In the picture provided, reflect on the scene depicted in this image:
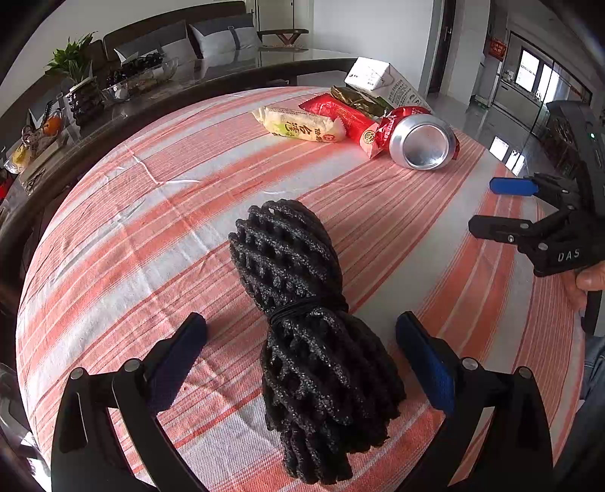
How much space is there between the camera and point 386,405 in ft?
0.206

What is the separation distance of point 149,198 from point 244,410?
7.28 inches

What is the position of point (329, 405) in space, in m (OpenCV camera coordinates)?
(0.008, 0.045, 0.058)

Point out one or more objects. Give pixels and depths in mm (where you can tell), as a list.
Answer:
- dark green wrapper [359, 100]: 228 mm
- red wrapper [344, 121]
- yellow snack packet [299, 125]: 204 mm
- orange-and-white striped tablecloth [114, 235]: 148 mm

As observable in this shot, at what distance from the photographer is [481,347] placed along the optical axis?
10.0 cm

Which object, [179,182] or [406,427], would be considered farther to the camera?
[179,182]

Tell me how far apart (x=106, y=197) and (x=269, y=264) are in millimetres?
224

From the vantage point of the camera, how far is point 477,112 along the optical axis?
214.3cm

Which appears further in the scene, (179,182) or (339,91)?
(339,91)

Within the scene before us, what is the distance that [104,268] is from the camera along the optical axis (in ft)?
0.422

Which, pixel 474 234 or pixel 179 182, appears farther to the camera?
pixel 179 182

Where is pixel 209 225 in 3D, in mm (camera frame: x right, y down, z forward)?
(-64, -19, 151)

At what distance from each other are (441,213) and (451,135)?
7.7cm

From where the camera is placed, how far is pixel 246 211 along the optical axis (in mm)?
159

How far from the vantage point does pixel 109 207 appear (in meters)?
0.169

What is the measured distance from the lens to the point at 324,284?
0.088 m

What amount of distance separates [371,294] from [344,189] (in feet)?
0.294

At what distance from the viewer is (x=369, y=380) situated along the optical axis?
0.218ft
